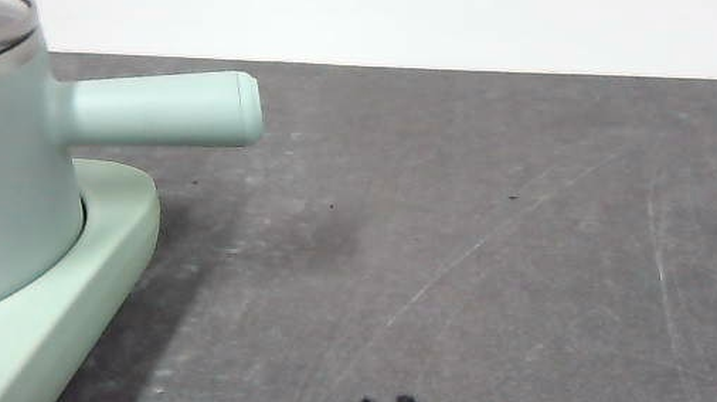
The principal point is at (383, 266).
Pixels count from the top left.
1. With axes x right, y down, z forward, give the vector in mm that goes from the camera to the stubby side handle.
(-91, -64, 263)
